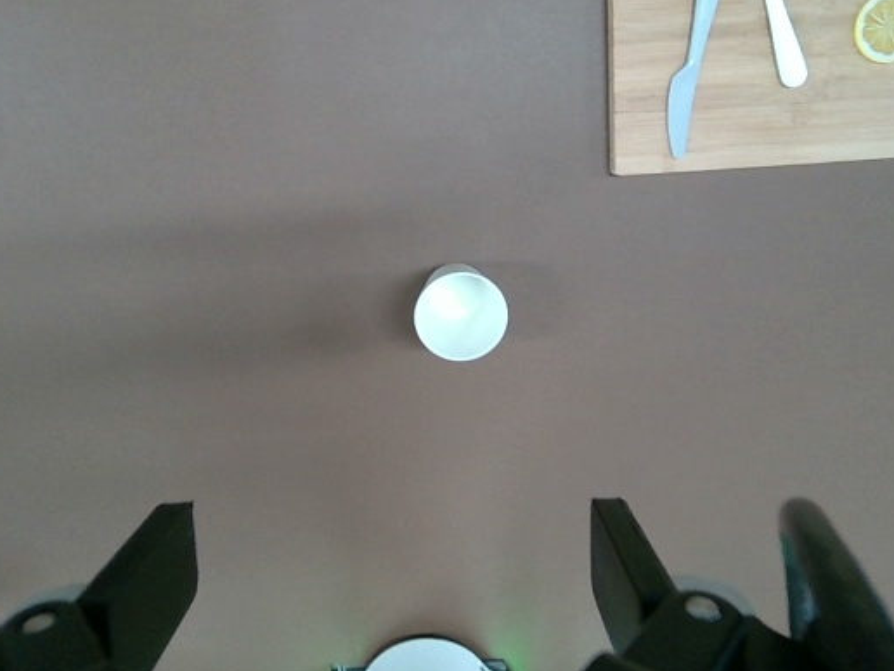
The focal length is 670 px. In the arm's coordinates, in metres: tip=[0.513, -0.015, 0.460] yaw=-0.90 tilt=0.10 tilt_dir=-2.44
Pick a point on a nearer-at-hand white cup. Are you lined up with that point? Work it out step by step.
Nearer-at-hand white cup: at (461, 314)
Where the gripper would land: (418, 224)
Gap right in the picture ~ 0.037 m
Gap up in the picture ~ -0.072 m
Picture right, in the arm's axes = (cos(yaw), sin(yaw)) = (cos(-0.90), sin(-0.90)) = (0.622, -0.783)
Picture up, in the arm's axes = (-sin(yaw), cos(yaw)) = (0.783, 0.622)
Move = gap right * picture right + gap up * picture up = 0.037 * (0.622, -0.783) + (-0.072) * (0.783, 0.622) = (-0.033, -0.074) m
New position = tip + move = (0.513, -0.015) + (-0.033, -0.074) = (0.480, -0.089) m
Length of the move = sqrt((-0.033)**2 + (-0.074)**2) = 0.081 m
Lined up (within 0.02 m)? 0.081 >= 0.02, so no
